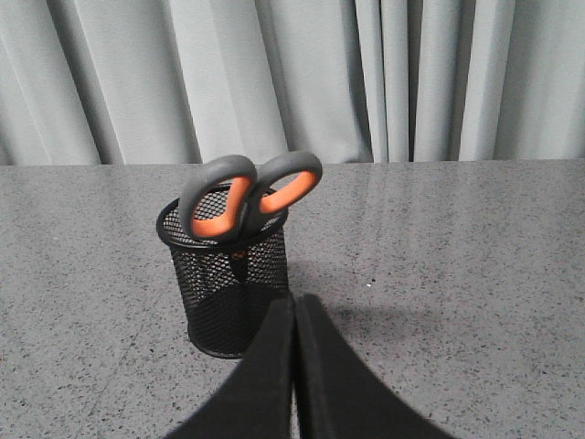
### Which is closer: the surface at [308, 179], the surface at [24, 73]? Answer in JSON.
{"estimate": "surface at [308, 179]"}

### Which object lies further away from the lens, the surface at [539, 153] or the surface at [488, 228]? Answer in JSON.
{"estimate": "surface at [539, 153]"}

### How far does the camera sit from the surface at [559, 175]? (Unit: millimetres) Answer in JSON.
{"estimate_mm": 523}

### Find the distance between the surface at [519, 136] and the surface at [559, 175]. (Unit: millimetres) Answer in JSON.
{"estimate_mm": 95}

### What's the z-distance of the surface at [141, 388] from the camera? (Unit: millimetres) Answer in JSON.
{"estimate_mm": 298}

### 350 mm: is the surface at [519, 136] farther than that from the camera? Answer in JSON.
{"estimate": true}

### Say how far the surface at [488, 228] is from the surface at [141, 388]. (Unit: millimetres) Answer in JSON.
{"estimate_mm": 335}

